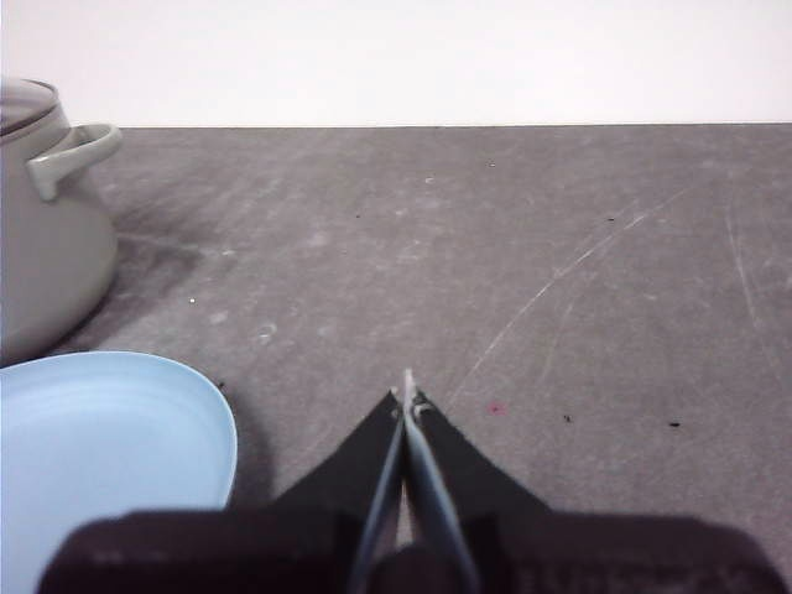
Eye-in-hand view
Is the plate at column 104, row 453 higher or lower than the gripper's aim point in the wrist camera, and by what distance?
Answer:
103 mm down.
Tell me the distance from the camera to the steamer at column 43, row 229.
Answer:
Around 327 mm.
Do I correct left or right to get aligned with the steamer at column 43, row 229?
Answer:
Left.
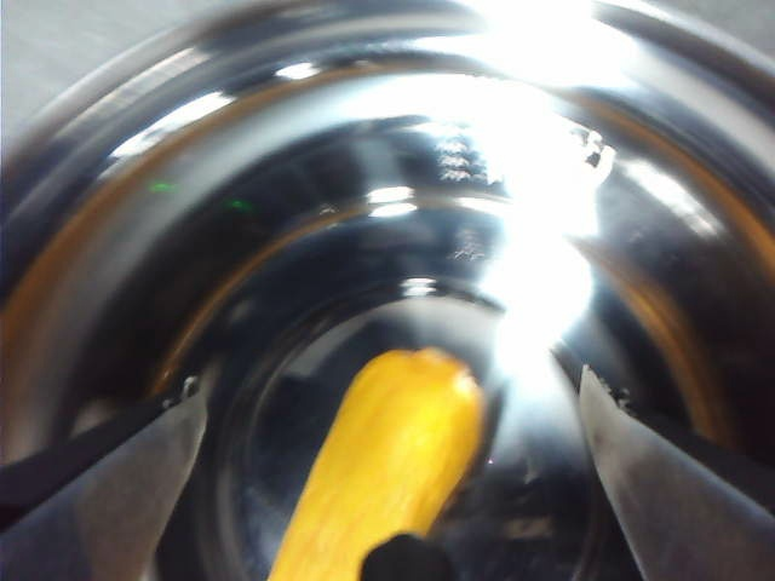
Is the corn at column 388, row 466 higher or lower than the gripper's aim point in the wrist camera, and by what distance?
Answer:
29 mm down.
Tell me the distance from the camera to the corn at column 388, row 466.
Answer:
Around 152 mm.
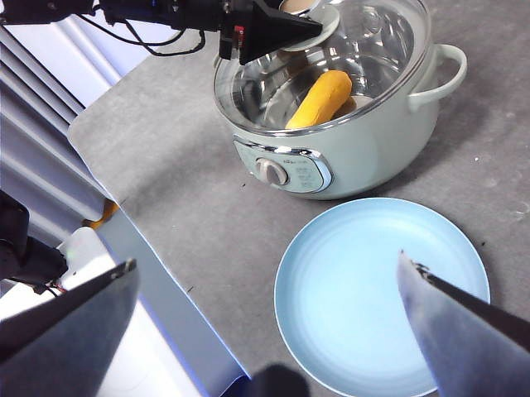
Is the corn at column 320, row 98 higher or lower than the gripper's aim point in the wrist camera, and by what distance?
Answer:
21 mm up.
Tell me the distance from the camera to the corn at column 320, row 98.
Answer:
Around 449 mm.
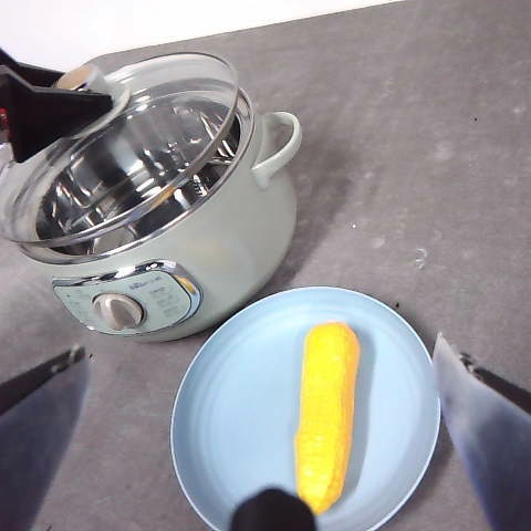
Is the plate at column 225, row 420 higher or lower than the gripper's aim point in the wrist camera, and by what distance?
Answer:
185 mm down.
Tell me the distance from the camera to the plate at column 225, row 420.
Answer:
Around 393 mm.
